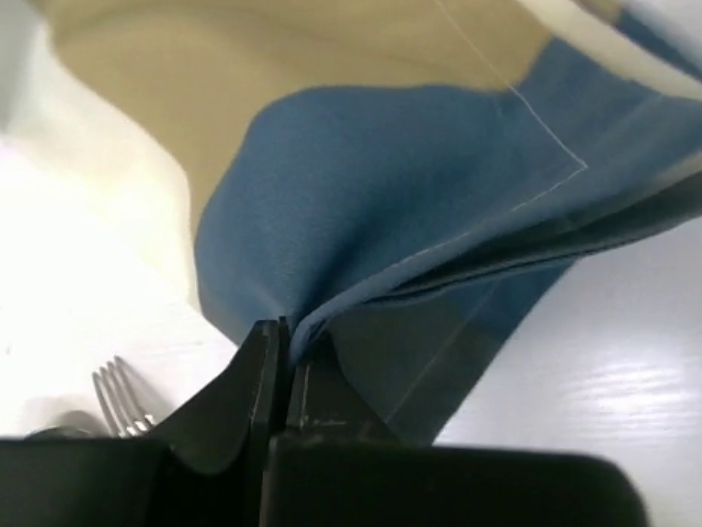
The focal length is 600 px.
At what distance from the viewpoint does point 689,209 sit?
0.909ft

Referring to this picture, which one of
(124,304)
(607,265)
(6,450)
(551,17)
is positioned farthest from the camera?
(124,304)

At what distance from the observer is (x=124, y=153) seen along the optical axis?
0.30 metres

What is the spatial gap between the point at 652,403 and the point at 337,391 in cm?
26.7

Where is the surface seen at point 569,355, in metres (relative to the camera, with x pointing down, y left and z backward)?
(0.047, -0.111, -0.308)

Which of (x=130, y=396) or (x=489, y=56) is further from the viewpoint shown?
(x=130, y=396)

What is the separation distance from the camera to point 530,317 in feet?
1.00

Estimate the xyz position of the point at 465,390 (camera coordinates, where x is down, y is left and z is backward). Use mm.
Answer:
(66, -60, -313)

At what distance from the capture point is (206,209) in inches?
11.76

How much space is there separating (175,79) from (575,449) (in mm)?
281

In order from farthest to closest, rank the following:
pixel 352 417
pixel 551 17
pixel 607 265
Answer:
pixel 607 265 → pixel 551 17 → pixel 352 417

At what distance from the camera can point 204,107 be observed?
0.947ft

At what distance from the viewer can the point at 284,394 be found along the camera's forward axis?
11.5 cm

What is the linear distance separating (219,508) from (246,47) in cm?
26.4

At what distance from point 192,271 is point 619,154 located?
21.5cm

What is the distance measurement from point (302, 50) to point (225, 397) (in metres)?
0.22

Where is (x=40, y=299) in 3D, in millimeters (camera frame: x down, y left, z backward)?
(21, 179, -328)

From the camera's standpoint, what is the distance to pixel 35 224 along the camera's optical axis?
0.32 metres

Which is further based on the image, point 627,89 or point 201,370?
point 201,370

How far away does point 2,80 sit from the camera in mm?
303

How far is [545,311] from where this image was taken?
0.30 meters

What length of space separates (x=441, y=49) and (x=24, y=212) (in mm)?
237
